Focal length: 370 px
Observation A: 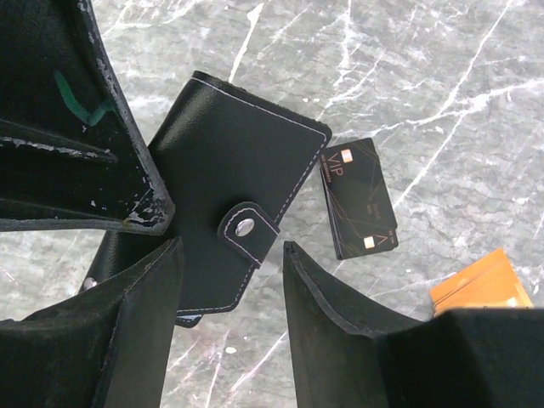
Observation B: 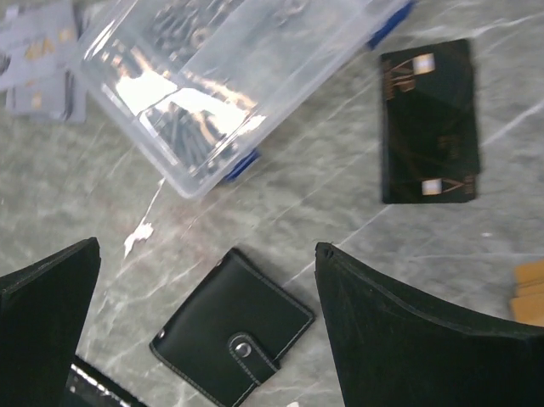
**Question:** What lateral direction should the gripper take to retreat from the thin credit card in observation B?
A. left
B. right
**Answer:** B

